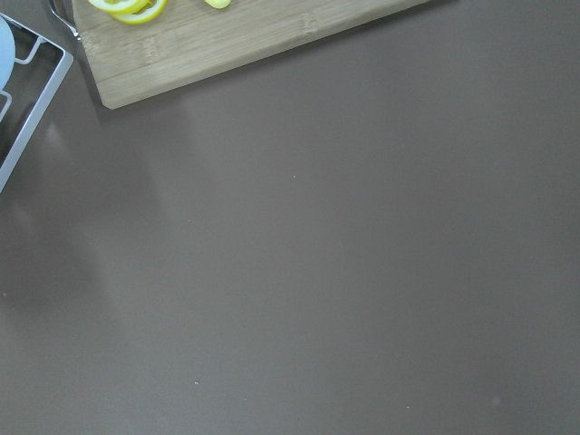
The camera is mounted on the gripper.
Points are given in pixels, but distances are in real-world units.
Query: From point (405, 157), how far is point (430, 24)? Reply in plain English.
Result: The 3D distance between point (405, 157) and point (430, 24) comes to 11.7 cm.
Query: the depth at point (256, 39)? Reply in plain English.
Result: Relative to the camera, point (256, 39) sits at a depth of 34.8 cm.
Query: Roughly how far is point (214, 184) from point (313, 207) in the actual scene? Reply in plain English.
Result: The actual distance between point (214, 184) and point (313, 207) is close to 8.8 cm.
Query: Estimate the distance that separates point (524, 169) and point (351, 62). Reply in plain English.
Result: The vector from point (524, 169) to point (351, 62) has a length of 17.7 cm.
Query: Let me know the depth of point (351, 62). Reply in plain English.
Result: Point (351, 62) appears at a camera distance of 36.5 cm.
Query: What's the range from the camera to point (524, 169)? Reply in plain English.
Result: Point (524, 169) sits 36.7 cm from the camera.
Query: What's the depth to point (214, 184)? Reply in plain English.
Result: The range from the camera to point (214, 184) is 36.8 cm.
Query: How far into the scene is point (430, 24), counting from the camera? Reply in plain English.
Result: Looking through the camera, point (430, 24) is about 36.4 cm away.
